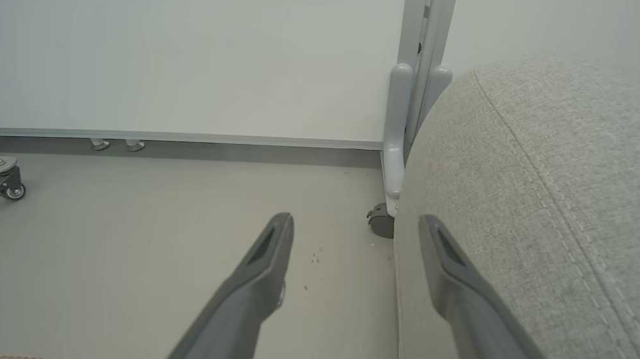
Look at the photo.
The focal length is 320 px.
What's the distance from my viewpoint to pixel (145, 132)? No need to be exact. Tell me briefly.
Its depth is about 70 centimetres.
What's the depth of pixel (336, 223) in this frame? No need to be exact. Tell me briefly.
Estimated at 57 centimetres.
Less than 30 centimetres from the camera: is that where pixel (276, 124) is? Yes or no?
No
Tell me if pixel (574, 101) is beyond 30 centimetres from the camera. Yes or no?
No
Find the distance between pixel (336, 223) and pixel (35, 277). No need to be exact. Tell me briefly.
I'd say 49 centimetres.
